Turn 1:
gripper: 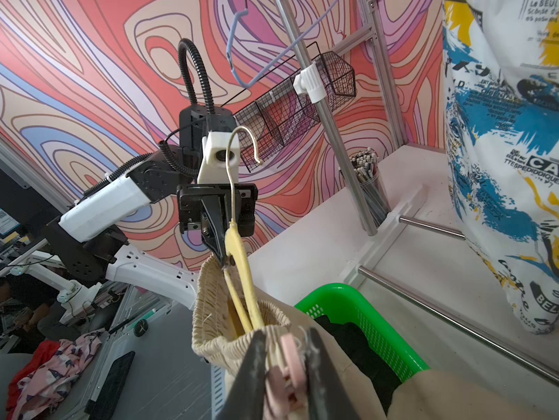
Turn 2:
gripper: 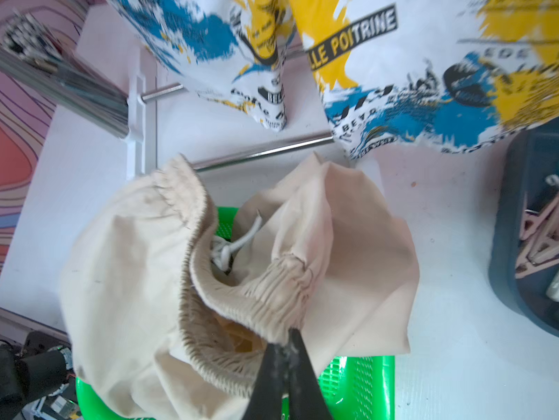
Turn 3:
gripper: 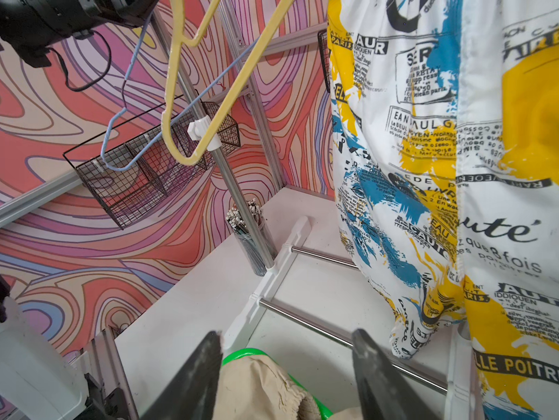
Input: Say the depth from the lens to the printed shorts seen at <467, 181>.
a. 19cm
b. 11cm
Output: a. 19cm
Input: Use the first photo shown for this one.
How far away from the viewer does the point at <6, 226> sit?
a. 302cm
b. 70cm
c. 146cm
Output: b. 70cm
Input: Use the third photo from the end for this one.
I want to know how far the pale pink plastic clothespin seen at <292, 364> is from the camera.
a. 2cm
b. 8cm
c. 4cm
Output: b. 8cm
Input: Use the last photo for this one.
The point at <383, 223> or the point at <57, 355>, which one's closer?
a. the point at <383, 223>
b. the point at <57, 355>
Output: a. the point at <383, 223>
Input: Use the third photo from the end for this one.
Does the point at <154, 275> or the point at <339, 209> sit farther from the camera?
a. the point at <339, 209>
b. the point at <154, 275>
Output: a. the point at <339, 209>
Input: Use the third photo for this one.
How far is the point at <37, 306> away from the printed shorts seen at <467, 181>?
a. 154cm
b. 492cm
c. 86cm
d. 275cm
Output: c. 86cm
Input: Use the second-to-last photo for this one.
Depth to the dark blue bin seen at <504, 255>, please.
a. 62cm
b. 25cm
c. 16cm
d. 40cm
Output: b. 25cm
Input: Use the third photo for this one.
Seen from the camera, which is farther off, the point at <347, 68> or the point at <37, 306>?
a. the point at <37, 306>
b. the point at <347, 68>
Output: a. the point at <37, 306>
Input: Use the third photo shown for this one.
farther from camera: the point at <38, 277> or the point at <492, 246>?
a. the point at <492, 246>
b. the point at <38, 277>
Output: b. the point at <38, 277>
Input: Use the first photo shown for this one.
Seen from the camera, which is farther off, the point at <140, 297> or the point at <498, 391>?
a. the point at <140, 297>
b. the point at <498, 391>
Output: a. the point at <140, 297>
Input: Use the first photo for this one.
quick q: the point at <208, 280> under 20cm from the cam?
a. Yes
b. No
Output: b. No
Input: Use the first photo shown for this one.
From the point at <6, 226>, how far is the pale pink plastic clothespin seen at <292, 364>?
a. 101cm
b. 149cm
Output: a. 101cm
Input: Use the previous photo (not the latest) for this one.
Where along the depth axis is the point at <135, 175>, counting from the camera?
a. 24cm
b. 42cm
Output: b. 42cm
